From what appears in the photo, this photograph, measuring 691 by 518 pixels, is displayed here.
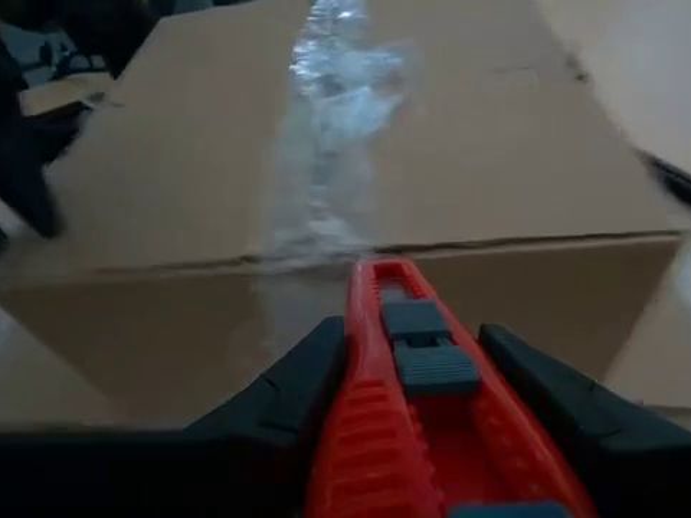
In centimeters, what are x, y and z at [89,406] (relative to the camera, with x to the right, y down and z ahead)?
(-19.1, 11.1, 35.9)

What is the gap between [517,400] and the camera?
7.2 cm

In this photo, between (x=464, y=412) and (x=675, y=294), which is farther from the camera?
(x=675, y=294)

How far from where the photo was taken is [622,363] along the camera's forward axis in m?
0.35

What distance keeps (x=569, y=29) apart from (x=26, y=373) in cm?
82.3

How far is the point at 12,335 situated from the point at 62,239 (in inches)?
10.37

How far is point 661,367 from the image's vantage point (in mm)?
350

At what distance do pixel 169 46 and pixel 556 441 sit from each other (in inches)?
13.83

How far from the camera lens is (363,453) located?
62 mm

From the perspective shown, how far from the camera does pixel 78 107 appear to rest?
23.72 inches

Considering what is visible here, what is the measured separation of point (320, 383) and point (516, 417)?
0.099 ft

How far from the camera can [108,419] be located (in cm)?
35.2

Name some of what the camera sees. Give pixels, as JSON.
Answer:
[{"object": "red box cutter", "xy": [403, 396]}]

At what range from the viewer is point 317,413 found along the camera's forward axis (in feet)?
0.23

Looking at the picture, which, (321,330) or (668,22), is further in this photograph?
(668,22)

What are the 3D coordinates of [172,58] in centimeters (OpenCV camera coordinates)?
(-11.6, -13.4, 31.9)

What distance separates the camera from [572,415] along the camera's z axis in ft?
0.21

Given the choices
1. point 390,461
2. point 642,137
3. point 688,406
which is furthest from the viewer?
point 642,137
